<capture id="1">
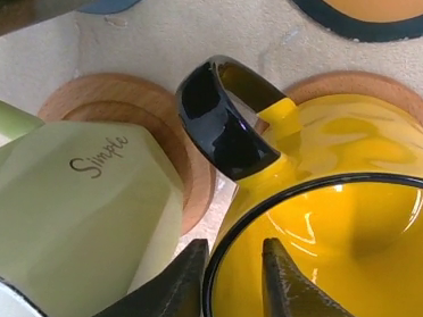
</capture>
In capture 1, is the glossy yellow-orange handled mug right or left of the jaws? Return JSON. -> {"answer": "right"}
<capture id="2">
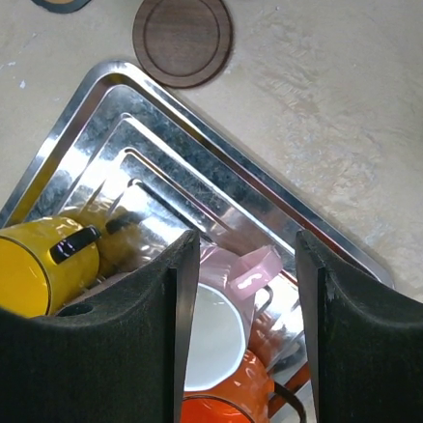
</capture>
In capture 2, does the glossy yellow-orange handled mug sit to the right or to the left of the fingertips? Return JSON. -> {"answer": "left"}
